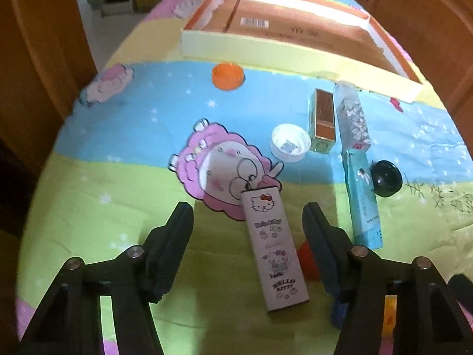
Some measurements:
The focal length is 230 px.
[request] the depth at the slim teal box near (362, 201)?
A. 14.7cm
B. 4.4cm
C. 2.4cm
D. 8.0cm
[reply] A
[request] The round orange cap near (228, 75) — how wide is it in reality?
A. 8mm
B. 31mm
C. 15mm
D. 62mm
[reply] B
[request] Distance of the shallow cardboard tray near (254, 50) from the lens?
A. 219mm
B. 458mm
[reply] A
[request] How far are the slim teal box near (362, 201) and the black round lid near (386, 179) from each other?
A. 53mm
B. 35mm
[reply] B
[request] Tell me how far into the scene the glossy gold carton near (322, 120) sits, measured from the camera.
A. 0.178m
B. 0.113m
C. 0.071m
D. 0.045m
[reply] A
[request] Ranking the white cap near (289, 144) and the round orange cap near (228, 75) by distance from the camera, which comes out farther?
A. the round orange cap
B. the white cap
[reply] A
